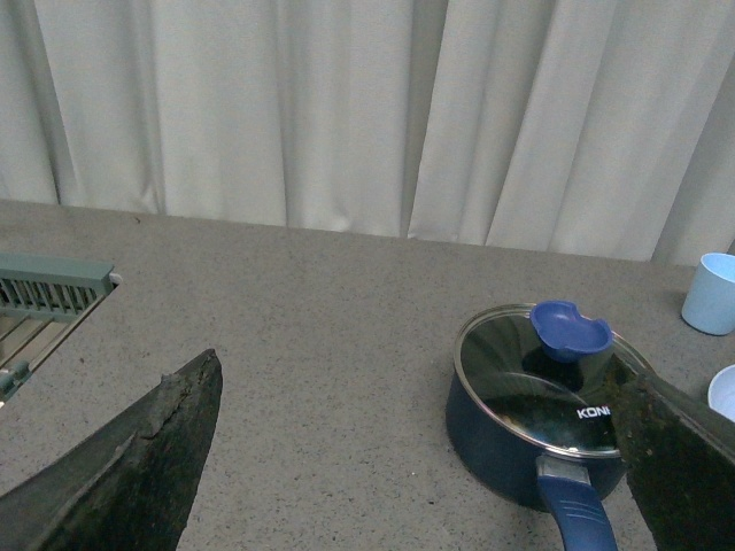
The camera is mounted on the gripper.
The camera sees the spot at pixel (347, 260) at a depth of 678 millimeters.
Of the spot at pixel (431, 528) and the spot at pixel (378, 425), the one in front from the camera's view is the spot at pixel (431, 528).
The estimated depth of the spot at pixel (414, 536) from the camera is 347 millimeters.
Along the camera's viewing axis, the spot at pixel (449, 127) is 621 millimeters out.
Judging by eye, the spot at pixel (301, 335) is 532 millimeters from the camera.
The spot at pixel (503, 487) appears at a camera distance of 368 millimeters.
